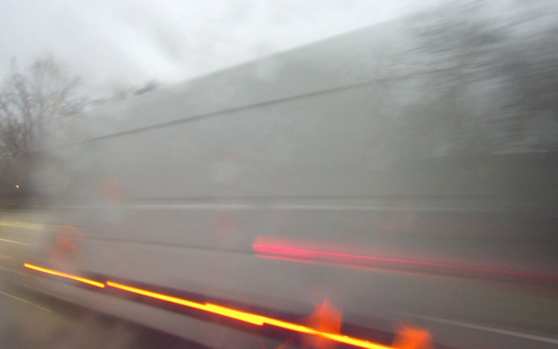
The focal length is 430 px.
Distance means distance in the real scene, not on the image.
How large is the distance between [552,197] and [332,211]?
1.02 meters

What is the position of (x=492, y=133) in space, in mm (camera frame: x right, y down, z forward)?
(958, -180, 1990)

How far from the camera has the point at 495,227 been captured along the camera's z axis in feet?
6.44

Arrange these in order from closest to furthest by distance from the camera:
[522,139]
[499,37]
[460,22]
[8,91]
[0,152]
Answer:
[522,139], [499,37], [460,22], [0,152], [8,91]

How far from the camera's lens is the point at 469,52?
2129 millimetres

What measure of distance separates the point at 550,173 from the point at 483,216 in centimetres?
31

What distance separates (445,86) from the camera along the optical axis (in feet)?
7.15

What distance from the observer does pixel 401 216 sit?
86.3 inches

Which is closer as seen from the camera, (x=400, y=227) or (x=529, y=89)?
(x=529, y=89)

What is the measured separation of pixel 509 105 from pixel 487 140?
0.18 metres

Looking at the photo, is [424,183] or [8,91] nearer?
[424,183]

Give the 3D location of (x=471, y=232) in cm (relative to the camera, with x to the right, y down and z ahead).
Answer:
(88, 26, 201)

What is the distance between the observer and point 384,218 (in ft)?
7.38

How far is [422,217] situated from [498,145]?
467mm

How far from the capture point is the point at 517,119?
1950 millimetres

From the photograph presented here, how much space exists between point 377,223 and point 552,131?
87cm

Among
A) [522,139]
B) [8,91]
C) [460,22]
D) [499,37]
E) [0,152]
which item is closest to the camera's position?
[522,139]

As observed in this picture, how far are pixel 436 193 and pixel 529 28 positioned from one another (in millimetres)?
820

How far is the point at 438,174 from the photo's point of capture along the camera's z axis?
6.88ft

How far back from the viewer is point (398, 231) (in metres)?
2.22

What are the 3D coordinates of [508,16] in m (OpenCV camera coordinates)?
(1.05, -0.70, 2.04)

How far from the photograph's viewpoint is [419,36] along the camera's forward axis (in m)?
2.30

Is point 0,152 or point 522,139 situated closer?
point 522,139
